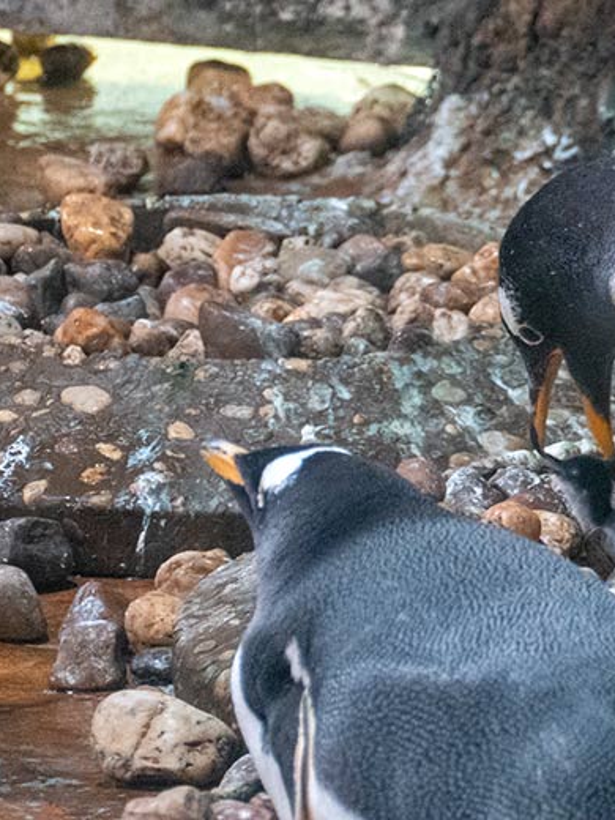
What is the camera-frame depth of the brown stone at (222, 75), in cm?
754.7
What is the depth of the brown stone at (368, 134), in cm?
681.2
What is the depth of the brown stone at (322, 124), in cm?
695.7
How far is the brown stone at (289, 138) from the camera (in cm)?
677.3
